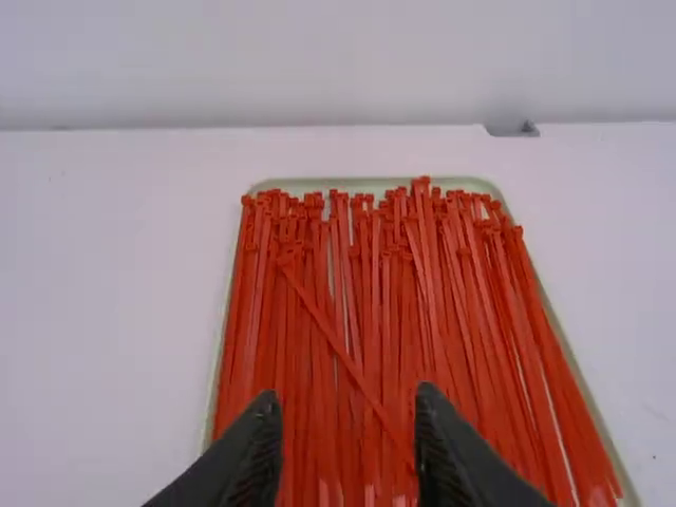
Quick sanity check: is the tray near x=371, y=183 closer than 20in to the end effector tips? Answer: yep
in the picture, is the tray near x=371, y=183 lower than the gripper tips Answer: nope
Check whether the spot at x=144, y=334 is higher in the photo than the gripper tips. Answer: yep
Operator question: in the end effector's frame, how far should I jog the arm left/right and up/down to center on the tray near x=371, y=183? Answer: 1.0in right / 2.0in down
